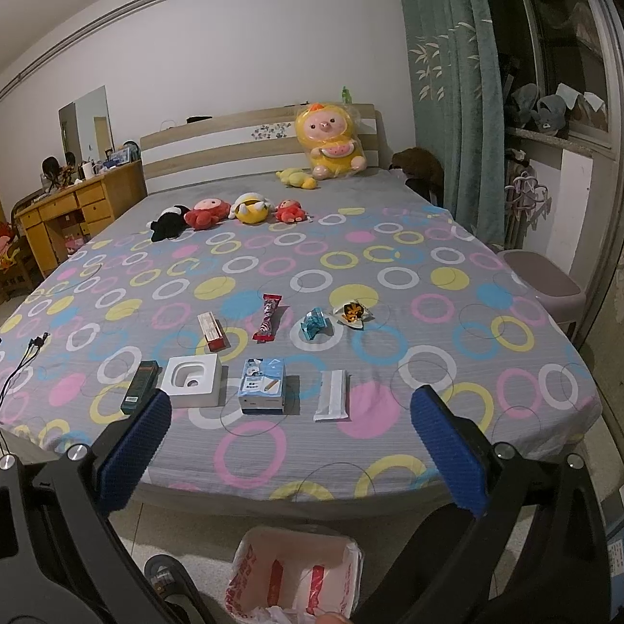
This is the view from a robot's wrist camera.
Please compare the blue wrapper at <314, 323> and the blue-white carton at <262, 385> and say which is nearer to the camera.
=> blue-white carton
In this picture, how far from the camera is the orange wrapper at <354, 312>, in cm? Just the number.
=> 57.6
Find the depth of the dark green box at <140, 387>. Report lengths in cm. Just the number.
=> 45.6
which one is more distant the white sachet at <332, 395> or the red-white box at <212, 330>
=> red-white box
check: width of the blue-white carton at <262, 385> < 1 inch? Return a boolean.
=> false
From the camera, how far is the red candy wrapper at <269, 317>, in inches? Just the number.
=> 22.9
